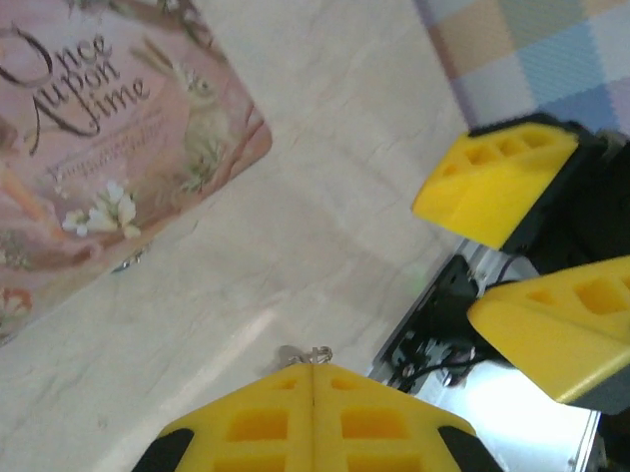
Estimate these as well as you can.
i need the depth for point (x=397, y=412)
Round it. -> 7 centimetres from the camera.
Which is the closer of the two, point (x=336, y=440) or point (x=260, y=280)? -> Point (x=336, y=440), by the look of it.
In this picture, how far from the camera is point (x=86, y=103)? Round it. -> Roughly 21 centimetres.
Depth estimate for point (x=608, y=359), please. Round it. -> Approximately 10 centimetres.
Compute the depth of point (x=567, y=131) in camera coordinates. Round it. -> It's roughly 16 centimetres from the lens.
